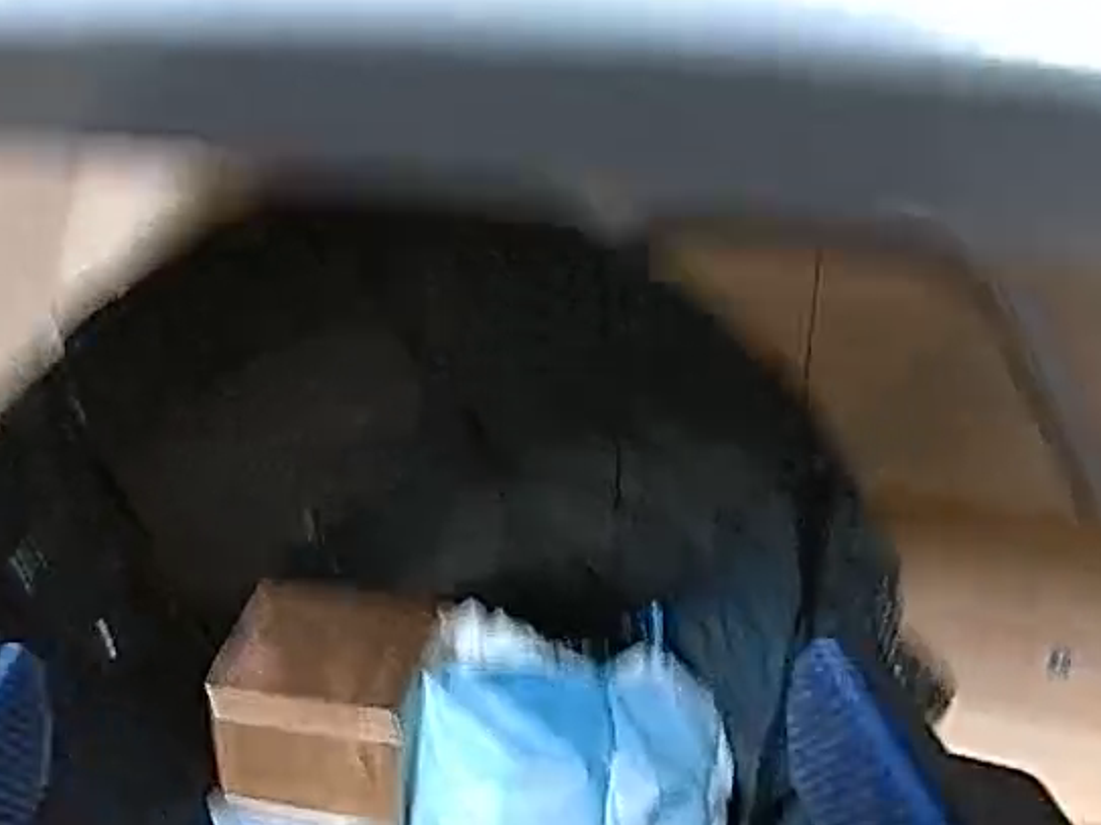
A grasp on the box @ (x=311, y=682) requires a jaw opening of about 6 centimeters.
